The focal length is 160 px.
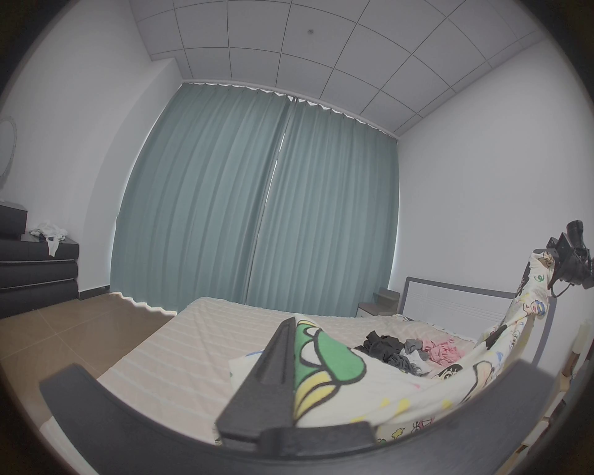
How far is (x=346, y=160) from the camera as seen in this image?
5.905 ft

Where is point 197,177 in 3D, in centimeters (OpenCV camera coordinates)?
(-101.8, -61.3, 143.5)

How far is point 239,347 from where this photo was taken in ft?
2.12

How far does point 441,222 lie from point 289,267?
5.268ft

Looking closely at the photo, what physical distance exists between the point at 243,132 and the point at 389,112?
6.269 feet

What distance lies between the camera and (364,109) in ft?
5.65

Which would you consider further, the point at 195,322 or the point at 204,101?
the point at 204,101

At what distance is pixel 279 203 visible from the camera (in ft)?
5.21

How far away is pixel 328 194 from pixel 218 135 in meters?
1.41

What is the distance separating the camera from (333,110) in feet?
6.05

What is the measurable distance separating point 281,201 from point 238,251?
653 mm

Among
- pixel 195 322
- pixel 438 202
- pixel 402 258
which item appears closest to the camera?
pixel 195 322

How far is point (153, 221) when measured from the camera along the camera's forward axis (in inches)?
51.87

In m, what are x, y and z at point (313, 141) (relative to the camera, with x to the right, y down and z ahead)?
(0.205, -1.141, 1.728)

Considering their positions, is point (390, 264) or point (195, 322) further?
point (390, 264)

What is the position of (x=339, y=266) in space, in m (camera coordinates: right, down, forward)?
(0.469, 0.317, 1.681)

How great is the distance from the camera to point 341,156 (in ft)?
5.88

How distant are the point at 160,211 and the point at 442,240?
2833 millimetres

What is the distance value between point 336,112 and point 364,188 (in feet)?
3.89

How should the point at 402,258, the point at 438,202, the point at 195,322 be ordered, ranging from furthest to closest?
the point at 402,258, the point at 438,202, the point at 195,322

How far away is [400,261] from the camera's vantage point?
172.7 centimetres

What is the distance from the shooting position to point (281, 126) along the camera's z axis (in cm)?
165.5

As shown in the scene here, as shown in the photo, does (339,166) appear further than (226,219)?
Yes
